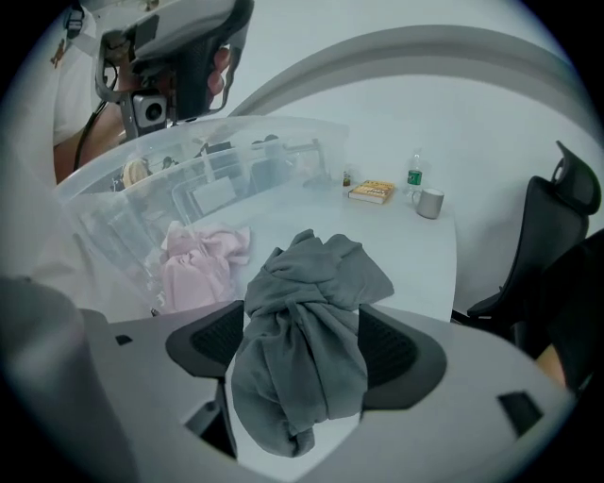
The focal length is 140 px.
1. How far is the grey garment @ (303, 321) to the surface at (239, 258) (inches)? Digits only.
11.0
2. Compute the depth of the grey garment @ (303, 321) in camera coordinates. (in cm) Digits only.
14.4
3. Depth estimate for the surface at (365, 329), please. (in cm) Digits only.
6.9
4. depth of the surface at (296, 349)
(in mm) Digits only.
125
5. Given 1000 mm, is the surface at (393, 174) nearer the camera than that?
Yep.
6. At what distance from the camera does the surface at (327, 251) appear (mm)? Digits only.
257
